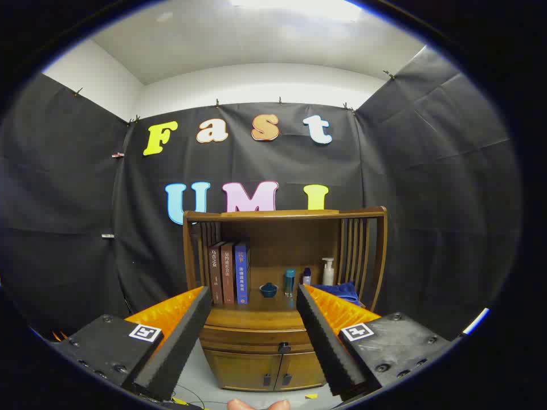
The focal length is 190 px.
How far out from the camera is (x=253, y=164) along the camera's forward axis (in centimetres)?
115.4

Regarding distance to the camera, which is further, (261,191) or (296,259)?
(261,191)

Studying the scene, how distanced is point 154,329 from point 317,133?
4.559ft

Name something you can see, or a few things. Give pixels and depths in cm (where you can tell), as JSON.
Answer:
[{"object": "small dark blue bowl", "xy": [268, 289], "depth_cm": 66.9}, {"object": "countertop", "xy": [253, 316], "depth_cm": 51.1}, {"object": "small dark-capped bottle", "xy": [306, 277], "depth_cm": 68.5}, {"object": "blue folded cloth", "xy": [341, 292], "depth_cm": 54.8}, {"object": "wooden cabinet", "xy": [256, 364]}]

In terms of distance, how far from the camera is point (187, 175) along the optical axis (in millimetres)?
1121

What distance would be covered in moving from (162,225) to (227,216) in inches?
33.77

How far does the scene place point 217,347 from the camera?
0.403m

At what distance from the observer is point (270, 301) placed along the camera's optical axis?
630mm

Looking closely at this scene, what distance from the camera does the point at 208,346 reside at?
40.1 cm

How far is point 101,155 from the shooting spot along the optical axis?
875mm

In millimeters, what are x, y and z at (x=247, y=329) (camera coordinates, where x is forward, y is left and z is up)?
(426, 66, -420)

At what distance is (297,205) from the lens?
1.139 meters

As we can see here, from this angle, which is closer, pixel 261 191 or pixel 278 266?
pixel 278 266

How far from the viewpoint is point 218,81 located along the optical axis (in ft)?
4.836

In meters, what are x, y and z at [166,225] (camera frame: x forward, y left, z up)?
(1.059, 0.686, -0.146)

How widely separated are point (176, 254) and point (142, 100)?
202.6cm

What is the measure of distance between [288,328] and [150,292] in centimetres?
111.0
